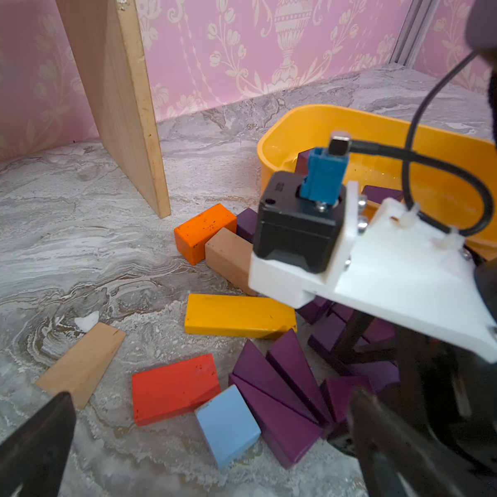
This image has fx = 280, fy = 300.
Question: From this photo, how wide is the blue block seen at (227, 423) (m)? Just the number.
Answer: 0.030

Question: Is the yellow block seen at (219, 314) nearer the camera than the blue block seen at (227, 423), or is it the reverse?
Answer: blue block

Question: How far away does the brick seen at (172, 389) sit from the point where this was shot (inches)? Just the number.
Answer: 7.7

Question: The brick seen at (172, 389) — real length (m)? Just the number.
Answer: 0.060

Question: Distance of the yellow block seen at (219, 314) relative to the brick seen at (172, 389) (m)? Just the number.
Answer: 0.063

